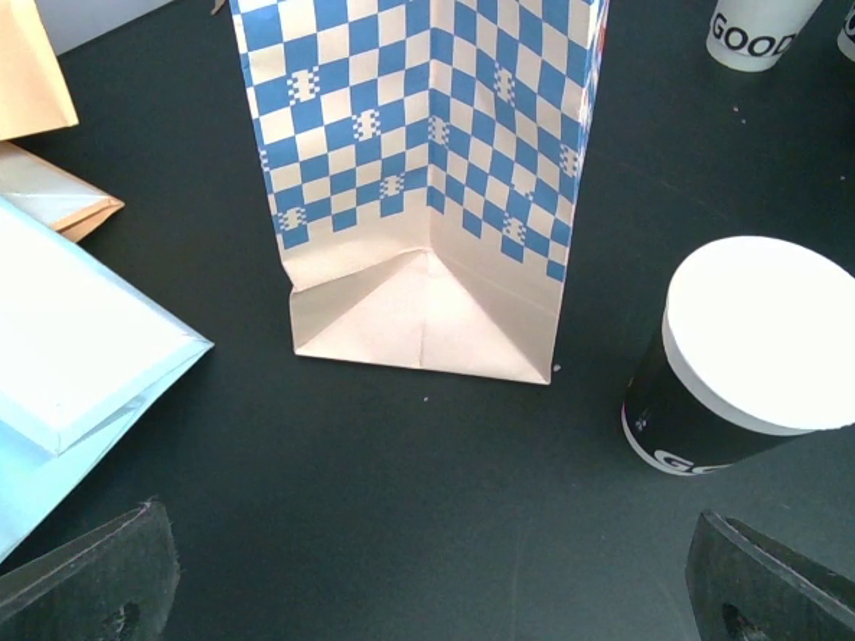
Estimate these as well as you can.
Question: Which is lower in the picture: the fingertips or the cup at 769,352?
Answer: the fingertips

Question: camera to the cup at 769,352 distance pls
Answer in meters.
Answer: around 0.219 metres

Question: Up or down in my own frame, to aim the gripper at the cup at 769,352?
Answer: down

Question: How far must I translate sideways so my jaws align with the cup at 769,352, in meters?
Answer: 0.130 metres right

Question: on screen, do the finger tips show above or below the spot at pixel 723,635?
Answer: above

